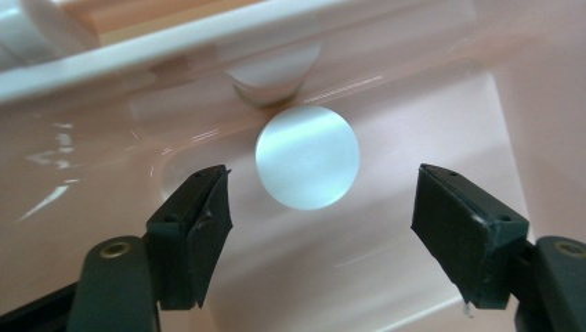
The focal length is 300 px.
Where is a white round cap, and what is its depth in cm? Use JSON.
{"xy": [308, 155], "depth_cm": 11.3}
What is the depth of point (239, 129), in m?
0.161
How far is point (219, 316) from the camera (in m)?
0.171
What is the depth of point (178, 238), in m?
0.067
